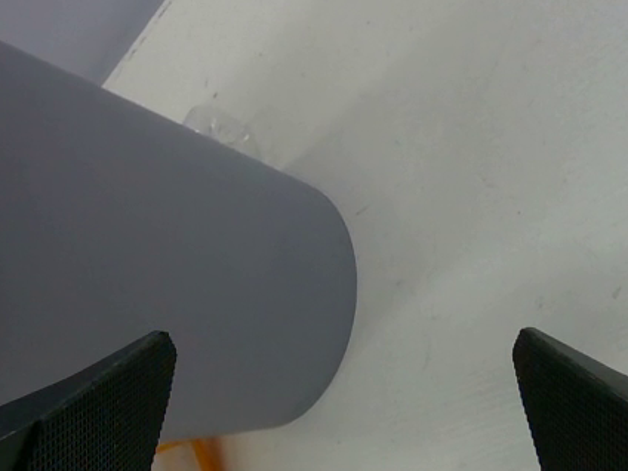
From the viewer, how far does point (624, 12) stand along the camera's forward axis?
28.9 cm

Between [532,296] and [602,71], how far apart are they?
0.395 ft

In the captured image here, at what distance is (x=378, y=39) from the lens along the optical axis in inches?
16.61

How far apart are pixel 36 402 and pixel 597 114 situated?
28.2 centimetres

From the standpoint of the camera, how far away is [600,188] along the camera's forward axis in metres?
0.279

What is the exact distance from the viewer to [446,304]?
33.0 centimetres

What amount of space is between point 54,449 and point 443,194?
0.952 ft

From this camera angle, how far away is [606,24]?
29.5 cm

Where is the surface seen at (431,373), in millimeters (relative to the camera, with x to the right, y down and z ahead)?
(68, 79, 327)

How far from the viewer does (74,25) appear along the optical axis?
2.504 feet

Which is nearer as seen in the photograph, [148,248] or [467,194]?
[148,248]

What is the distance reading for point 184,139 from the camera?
1.058 feet

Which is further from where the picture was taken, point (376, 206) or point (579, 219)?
point (376, 206)

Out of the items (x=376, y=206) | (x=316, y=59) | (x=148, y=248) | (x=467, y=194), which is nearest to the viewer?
(x=148, y=248)

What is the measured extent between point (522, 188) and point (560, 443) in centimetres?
21.8

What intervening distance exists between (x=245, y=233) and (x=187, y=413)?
102 millimetres

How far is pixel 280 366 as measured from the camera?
34.1 centimetres

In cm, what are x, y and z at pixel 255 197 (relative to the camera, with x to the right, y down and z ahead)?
(-3.3, -2.2, 34.2)

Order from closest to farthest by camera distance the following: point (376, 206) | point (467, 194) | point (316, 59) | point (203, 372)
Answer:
point (203, 372), point (467, 194), point (376, 206), point (316, 59)

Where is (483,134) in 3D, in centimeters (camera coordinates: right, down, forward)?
(9.9, -5.9, 33.7)

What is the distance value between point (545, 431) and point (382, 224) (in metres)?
0.264

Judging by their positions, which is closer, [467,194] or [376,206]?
[467,194]

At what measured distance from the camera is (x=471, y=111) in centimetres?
34.7
